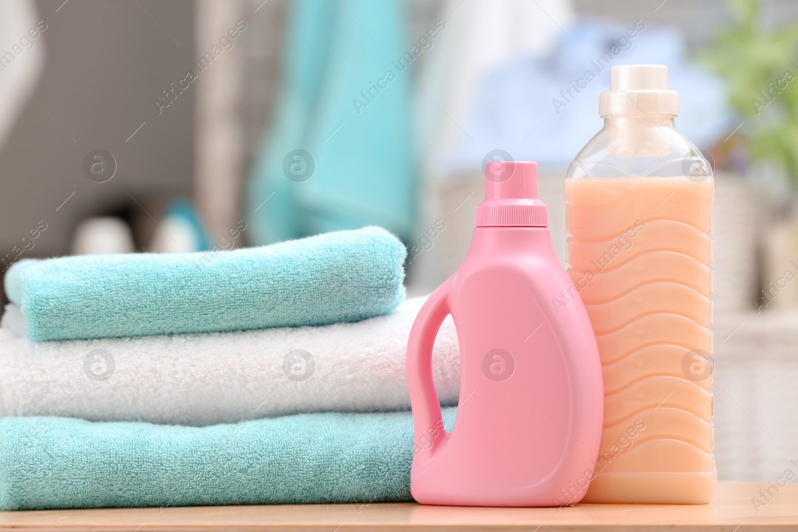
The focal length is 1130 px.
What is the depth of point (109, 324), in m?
0.763
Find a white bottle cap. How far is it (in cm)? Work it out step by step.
Position in the image: (638, 91)
Opposite edges: (601, 93), (678, 92)
Apparent span = √((678 - 601)² + (93 - 92)²) = 77 px
Actual span ≈ 5.1 cm
Distance = focal length · actual span / apparent span = 1130 · 5.1 / 77 = 74.8 cm
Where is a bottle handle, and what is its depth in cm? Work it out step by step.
Position in the image: (424, 376)
Opposite edges: (419, 466), (445, 280)
Apparent span = √((445 - 419)² + (466 - 280)²) = 188 px
Actual span ≈ 12.0 cm
Distance = focal length · actual span / apparent span = 1130 · 12.0 / 188 = 72.1 cm
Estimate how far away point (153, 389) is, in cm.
76.4
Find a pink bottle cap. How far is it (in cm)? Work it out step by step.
Position in the image: (511, 196)
Opposite edges: (506, 161), (516, 225)
Apparent span = √((516 - 506)² + (225 - 161)²) = 65 px
Actual span ≈ 4.1 cm
Distance = focal length · actual span / apparent span = 1130 · 4.1 / 65 = 71.3 cm
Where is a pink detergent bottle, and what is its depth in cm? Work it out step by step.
Position in the image: (509, 364)
Opposite edges: (504, 506), (514, 163)
Apparent span = √((514 - 504)² + (506 - 163)²) = 343 px
Actual span ≈ 21.3 cm
Distance = focal length · actual span / apparent span = 1130 · 21.3 / 343 = 70.2 cm
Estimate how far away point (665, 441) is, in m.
0.722
